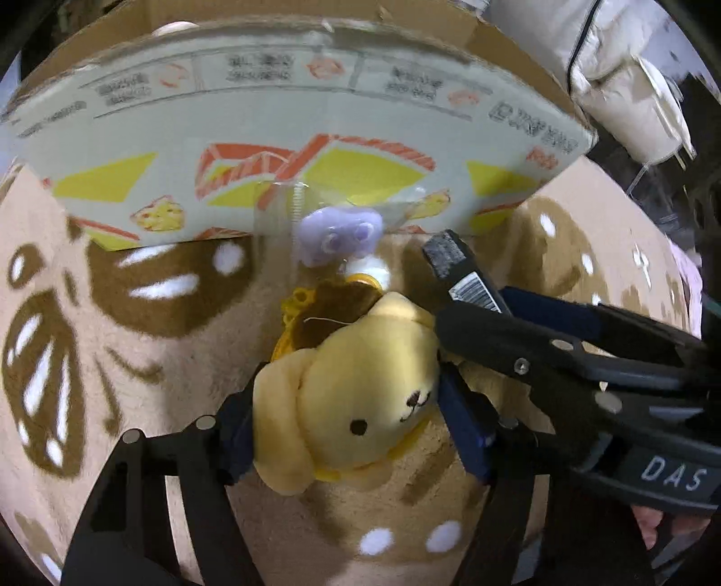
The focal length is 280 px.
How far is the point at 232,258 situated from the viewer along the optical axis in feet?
0.436

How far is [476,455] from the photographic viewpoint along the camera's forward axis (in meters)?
0.066

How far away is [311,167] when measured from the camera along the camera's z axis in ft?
0.300

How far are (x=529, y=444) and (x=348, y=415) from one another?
2.34 inches

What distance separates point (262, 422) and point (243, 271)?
78 millimetres

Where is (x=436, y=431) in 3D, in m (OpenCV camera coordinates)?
(0.045, 0.076, 0.137)

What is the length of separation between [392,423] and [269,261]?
0.096 metres

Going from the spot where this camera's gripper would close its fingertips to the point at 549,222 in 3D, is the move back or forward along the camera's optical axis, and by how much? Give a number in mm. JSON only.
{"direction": "forward", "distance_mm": 78}

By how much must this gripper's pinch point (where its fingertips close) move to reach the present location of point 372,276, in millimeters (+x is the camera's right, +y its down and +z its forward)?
(9, -44, 19)

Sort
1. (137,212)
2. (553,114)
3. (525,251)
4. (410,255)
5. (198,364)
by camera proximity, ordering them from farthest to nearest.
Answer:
(525,251) > (410,255) > (198,364) > (137,212) > (553,114)

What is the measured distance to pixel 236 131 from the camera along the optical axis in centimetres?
6.7

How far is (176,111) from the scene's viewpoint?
5.2 cm

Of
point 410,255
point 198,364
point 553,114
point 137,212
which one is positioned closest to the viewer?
point 553,114

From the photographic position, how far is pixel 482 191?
120 millimetres

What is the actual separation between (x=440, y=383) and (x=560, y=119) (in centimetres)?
11.5

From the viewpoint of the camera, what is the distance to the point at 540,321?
11.8 cm

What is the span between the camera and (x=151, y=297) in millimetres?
117

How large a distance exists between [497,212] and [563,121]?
0.078 meters

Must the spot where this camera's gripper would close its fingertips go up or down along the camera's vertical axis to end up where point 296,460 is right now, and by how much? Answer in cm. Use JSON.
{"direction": "down", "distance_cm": 2.0}

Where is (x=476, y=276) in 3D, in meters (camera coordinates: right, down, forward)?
(0.052, -0.008, 0.112)

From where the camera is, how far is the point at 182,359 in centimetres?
11.4

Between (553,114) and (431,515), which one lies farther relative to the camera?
(431,515)

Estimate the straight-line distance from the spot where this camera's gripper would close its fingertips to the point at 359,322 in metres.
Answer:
0.034

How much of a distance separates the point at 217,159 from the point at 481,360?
0.364 ft

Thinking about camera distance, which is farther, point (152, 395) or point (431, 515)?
point (431, 515)

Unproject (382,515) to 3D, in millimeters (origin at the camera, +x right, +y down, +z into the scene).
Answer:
(15, 123, 118)
